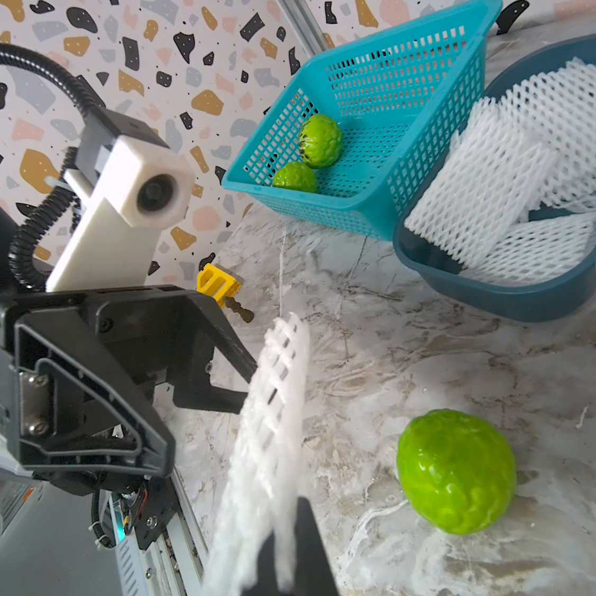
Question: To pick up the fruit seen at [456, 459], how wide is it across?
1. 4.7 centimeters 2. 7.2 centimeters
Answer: 2.

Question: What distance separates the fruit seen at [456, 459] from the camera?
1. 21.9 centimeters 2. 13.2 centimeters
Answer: 1.

